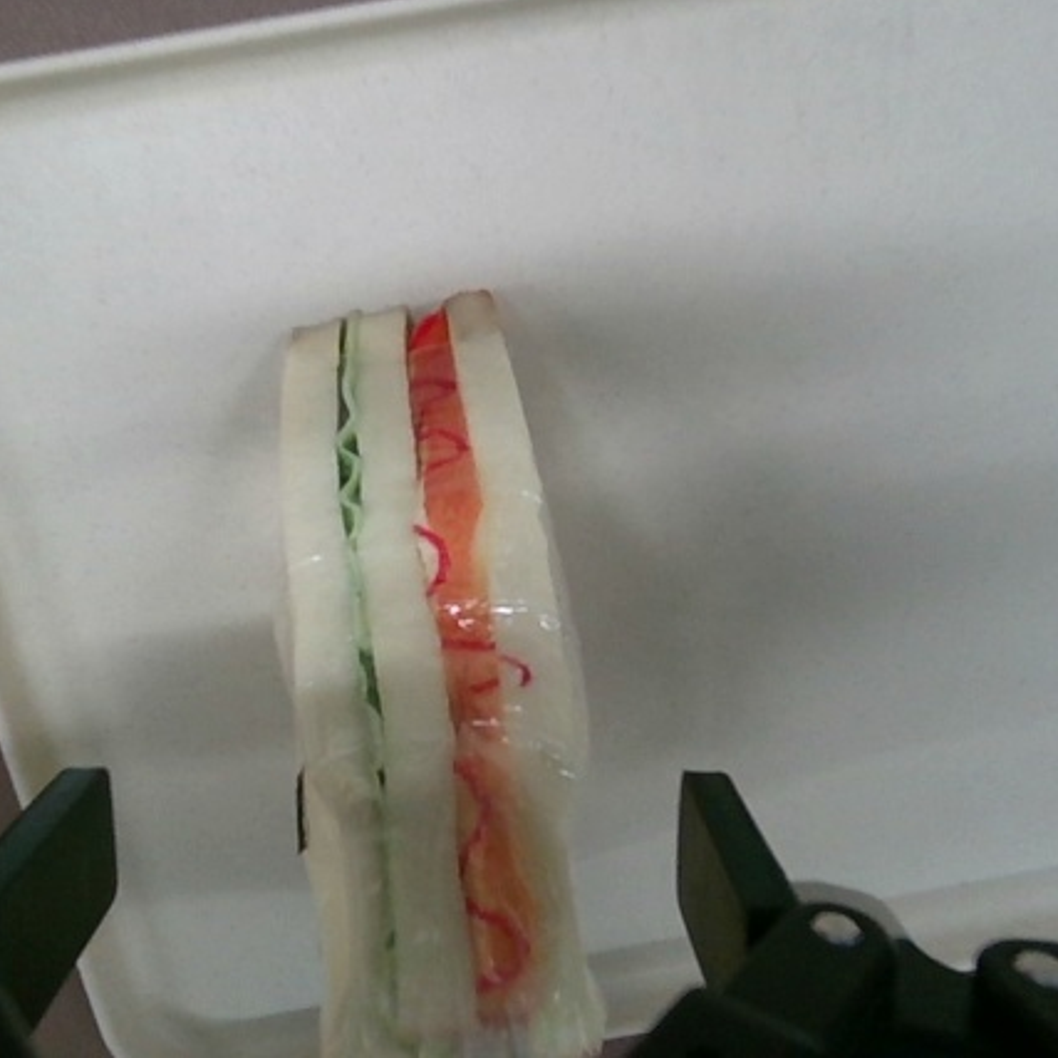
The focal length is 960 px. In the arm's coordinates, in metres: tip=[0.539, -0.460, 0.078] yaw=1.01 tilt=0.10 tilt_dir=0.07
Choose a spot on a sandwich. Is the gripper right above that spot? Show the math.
Sandwich: pixel (419, 712)
Going straight down, the gripper lands at: (403, 784)
Error right in the picture ≈ 0.003 m
Error up in the picture ≈ 0.016 m
Picture right, in the arm's axes = (cos(yaw), sin(yaw)) = (cos(1.01), sin(1.01)) = (0.532, 0.847)
Picture up, in the arm's axes = (-sin(yaw), cos(yaw)) = (-0.847, 0.532)
Move = error right × picture right + error up × picture up = 0.003 × (0.532, 0.847) + 0.016 × (-0.847, 0.532) = (-0.012, 0.011) m
Target = tip + move = (0.539, -0.460) + (-0.012, 0.011) = (0.527, -0.449) m
Length of the move = √((-0.012)² + 0.011²) = 0.016 m
Lined up (within 0.02 m)? 0.016 < 0.02, so yes
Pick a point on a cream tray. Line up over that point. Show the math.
Cream tray: pixel (865, 315)
Going straight down, the gripper lands at: (403, 784)
Error right in the picture ≈ 0.108 m
Error up in the picture ≈ 0.071 m
Picture right, in the arm's axes = (cos(yaw), sin(yaw)) = (cos(1.01), sin(1.01)) = (0.532, 0.847)
Picture up, in the arm's axes = (-sin(yaw), cos(yaw)) = (-0.847, 0.532)
Move = error right × picture right + error up × picture up = 0.108 × (0.532, 0.847) + 0.071 × (-0.847, 0.532) = (-0.003, 0.129) m
Target = tip + move = (0.539, -0.460) + (-0.003, 0.129) = (0.536, -0.331) m
Length of the move = √((-0.003)² + 0.129²) = 0.129 m
Lined up before moving (within 0.02 m)? 0.129 ≥ 0.02, so no
